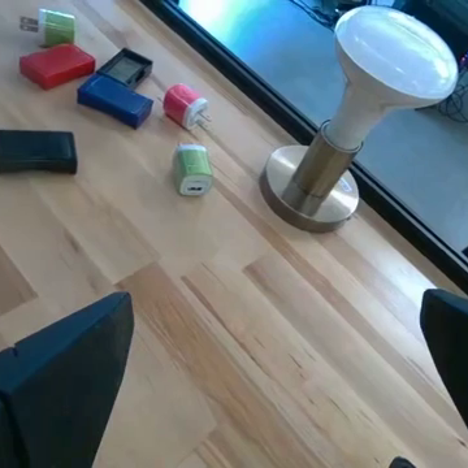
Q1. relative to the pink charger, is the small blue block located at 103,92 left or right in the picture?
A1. Left.

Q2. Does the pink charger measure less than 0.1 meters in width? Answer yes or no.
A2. Yes.

